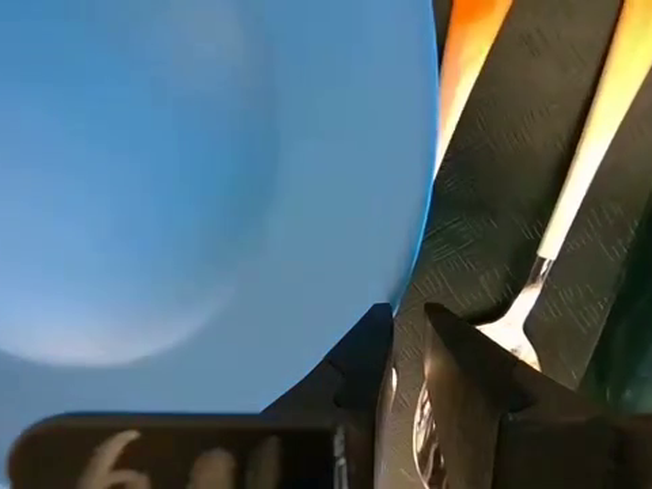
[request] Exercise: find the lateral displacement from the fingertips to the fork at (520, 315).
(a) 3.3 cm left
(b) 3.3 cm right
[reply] b
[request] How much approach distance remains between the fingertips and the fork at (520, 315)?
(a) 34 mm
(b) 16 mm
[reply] b
